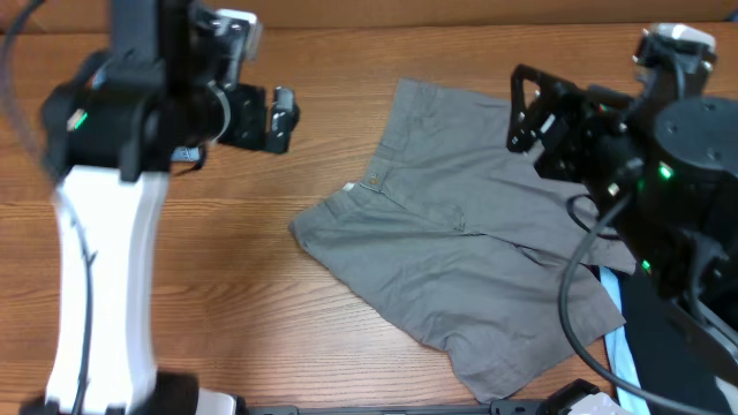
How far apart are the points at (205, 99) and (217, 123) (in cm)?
2.6
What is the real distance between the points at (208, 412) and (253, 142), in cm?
31.6
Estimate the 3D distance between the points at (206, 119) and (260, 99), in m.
0.06
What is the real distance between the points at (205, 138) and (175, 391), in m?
0.22
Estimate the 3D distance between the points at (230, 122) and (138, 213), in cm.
16.6
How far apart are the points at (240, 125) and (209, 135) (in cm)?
4.4
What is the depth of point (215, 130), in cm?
49.4
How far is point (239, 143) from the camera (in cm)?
53.1
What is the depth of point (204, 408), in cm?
58.8
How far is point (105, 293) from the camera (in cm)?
36.8
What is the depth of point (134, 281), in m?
0.39
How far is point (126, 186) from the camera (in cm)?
36.0
